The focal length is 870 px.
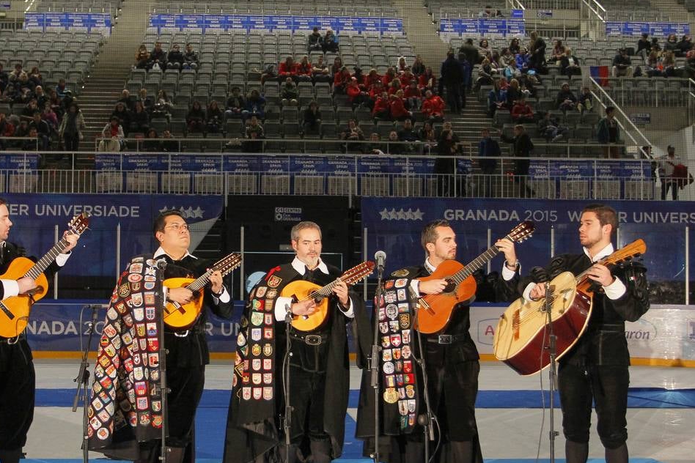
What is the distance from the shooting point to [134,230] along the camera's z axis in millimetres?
16745

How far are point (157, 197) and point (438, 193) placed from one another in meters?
5.76

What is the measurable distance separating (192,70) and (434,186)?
9.48 metres

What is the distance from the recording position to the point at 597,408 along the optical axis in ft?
20.5

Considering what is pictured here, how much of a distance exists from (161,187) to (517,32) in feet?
57.5

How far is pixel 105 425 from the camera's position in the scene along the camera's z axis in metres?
5.82

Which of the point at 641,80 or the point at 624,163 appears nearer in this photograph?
the point at 624,163

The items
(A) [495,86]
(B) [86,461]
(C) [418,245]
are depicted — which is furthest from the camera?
(A) [495,86]

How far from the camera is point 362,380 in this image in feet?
20.8

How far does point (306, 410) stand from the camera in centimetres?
639

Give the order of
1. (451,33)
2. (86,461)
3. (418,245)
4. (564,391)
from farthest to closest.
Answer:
(451,33), (418,245), (564,391), (86,461)

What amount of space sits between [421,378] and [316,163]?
1214cm

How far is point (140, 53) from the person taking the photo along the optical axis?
25.1 meters

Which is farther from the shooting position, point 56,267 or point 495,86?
point 495,86

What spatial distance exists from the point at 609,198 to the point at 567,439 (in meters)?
13.0

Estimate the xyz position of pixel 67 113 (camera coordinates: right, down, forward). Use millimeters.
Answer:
(-6383, -2707, 19666)

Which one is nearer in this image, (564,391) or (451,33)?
(564,391)

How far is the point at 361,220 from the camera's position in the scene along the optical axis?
17.4m

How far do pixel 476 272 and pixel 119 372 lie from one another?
2.80 m

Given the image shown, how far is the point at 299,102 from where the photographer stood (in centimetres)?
2229

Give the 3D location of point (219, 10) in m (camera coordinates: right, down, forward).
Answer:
(-4.57, -7.87, 31.19)

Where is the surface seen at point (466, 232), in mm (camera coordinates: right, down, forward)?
(2305, 27, 17157)

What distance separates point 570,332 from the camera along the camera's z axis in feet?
20.3
